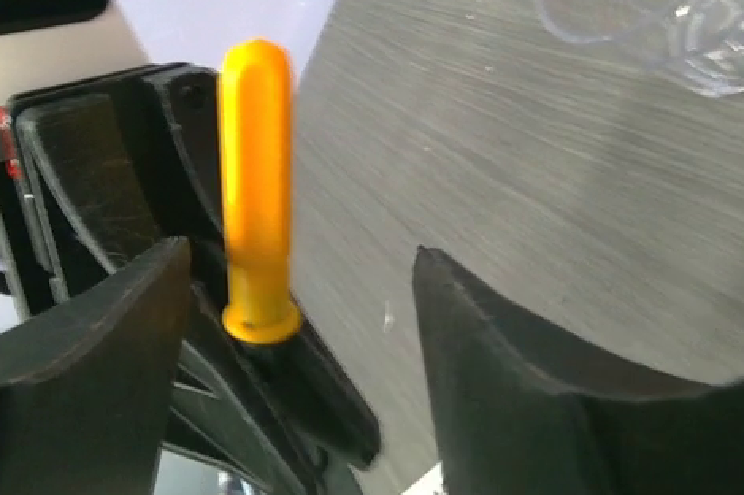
The screwdriver measures 1.5 cm across.
From the viewpoint of this photo, the screwdriver is 12.8 cm away.
